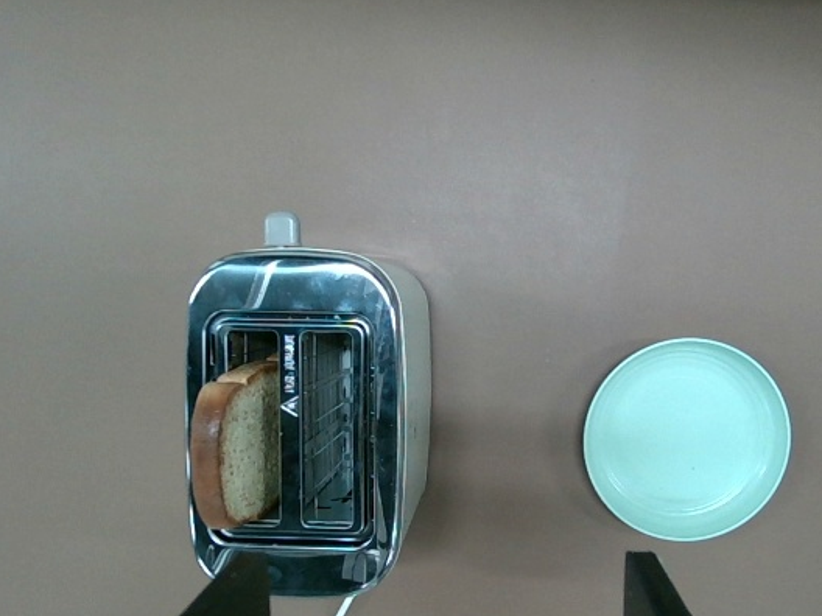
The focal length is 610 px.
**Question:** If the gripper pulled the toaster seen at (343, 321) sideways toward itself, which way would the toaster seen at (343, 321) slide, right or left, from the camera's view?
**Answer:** right

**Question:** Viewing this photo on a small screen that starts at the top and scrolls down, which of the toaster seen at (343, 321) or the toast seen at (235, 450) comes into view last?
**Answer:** the toast

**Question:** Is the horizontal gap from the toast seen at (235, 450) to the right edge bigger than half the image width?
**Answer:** yes

